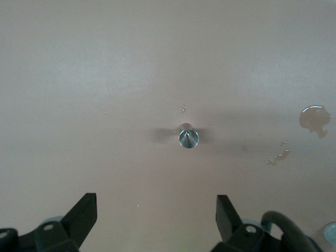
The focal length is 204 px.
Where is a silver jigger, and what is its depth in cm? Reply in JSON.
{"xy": [188, 137], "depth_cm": 51.9}
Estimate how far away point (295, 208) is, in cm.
65.0
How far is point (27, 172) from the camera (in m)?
0.632
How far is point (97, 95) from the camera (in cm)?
59.0
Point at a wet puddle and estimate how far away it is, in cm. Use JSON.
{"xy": [314, 117], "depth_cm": 59.9}
